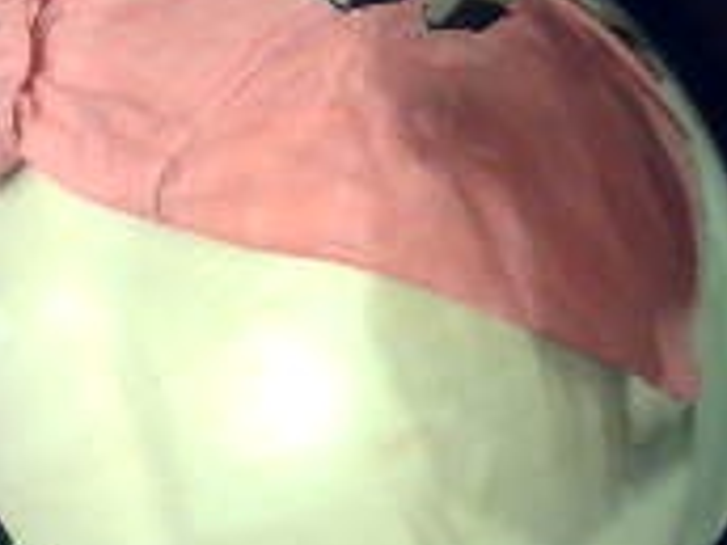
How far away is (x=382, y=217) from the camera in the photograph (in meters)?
0.101

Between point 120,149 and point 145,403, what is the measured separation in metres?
0.105

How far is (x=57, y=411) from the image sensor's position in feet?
0.328

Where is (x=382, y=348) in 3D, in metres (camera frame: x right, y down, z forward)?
(0.006, 0.022, 0.100)

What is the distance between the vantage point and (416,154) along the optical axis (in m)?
0.101

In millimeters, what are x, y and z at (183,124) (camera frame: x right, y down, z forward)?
(-55, -57, 101)

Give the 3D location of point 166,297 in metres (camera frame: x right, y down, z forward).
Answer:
(-0.069, 0.005, 0.102)

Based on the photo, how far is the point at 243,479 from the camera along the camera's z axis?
0.322 feet

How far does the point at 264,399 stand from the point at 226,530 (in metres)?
0.070

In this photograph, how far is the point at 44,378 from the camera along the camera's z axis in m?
0.101

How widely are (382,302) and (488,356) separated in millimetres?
36

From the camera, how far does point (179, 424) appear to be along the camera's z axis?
9.9 centimetres

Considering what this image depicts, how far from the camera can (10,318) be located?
103mm

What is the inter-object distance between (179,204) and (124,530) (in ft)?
0.574

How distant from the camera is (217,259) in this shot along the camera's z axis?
0.334ft

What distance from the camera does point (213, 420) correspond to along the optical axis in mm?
99

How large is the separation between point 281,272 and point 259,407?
0.047m
